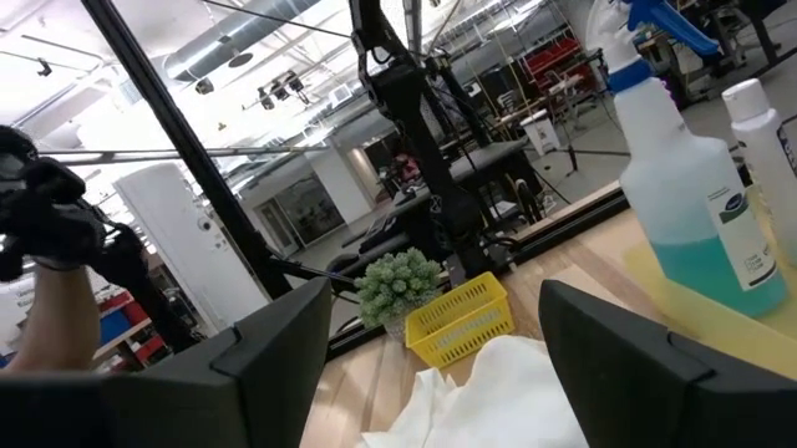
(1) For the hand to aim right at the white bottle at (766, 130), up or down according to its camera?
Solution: Needs to go up.
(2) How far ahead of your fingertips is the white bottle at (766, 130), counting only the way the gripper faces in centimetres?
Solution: 26.2 centimeters or so.
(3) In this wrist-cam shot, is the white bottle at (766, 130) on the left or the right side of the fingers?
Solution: Right, I think.
